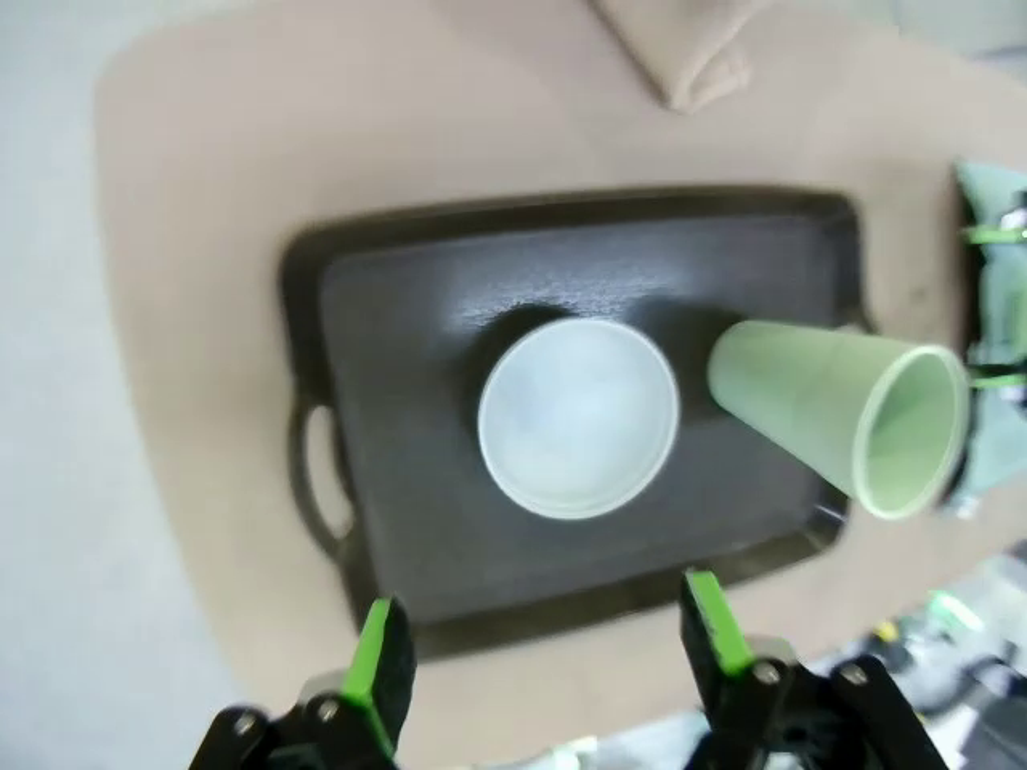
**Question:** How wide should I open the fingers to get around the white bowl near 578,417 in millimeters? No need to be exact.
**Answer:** ~128 mm

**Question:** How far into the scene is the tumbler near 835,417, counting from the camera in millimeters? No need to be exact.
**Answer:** ~258 mm

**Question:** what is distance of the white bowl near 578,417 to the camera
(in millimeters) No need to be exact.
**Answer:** ~366 mm

